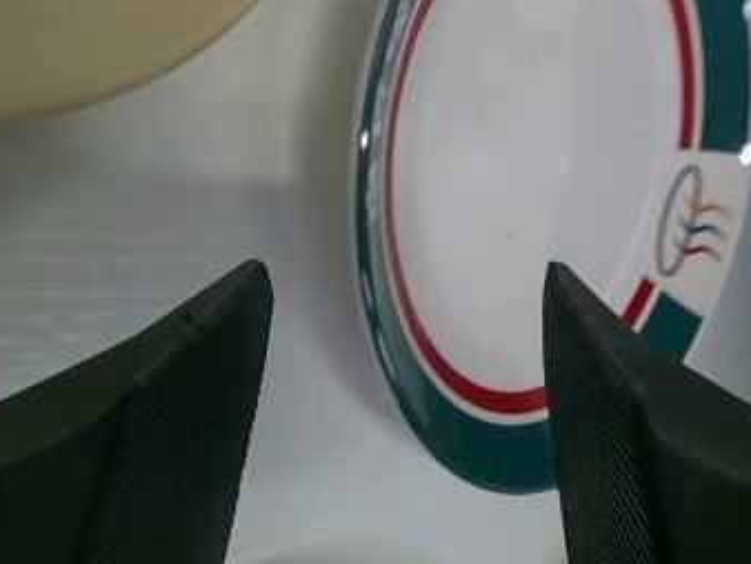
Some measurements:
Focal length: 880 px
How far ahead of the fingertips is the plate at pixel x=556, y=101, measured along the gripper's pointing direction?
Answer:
10.6 cm
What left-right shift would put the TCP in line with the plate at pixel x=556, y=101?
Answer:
4.2 cm to the right
